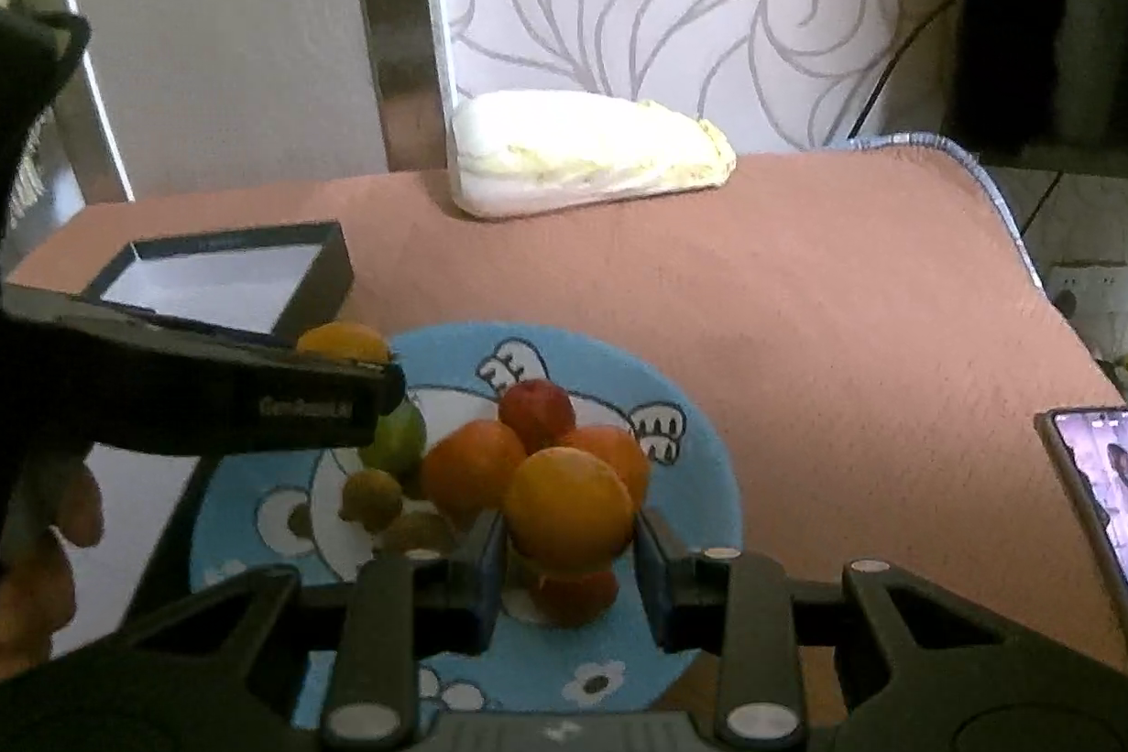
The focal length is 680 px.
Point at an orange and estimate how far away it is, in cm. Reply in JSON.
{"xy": [566, 506], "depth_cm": 13.2}
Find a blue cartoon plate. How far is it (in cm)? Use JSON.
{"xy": [536, 667], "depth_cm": 21.2}
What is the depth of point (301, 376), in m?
0.136
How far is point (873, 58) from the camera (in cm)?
56.5
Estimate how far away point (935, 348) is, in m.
0.332
